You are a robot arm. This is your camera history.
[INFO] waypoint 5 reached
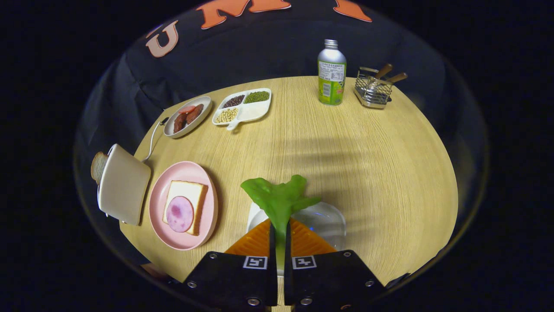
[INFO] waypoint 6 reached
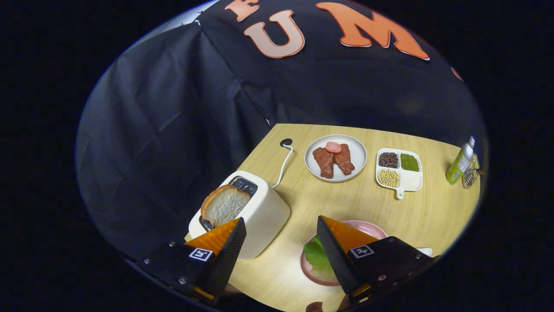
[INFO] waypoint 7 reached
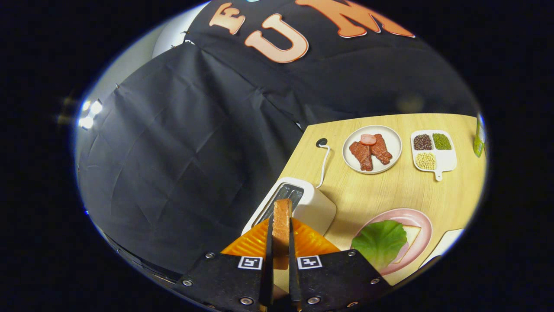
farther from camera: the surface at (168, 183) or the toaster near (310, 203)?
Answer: The more distant is the surface at (168, 183).
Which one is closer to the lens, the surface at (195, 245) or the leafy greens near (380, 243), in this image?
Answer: It's the leafy greens near (380, 243).
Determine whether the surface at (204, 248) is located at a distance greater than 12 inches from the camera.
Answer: Yes
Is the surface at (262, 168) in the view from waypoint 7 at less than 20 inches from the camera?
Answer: No
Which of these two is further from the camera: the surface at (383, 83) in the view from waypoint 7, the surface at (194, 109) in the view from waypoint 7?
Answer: The surface at (194, 109) in the view from waypoint 7 lies farther out.
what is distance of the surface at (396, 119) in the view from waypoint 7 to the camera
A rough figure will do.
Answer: Close to 16 inches.
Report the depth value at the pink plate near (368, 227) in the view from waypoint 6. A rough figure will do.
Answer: I'd say 10 inches.
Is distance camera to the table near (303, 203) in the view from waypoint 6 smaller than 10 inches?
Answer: No
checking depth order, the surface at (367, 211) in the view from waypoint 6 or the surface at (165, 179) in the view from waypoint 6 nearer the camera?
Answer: The surface at (367, 211) in the view from waypoint 6 is closer to the camera.
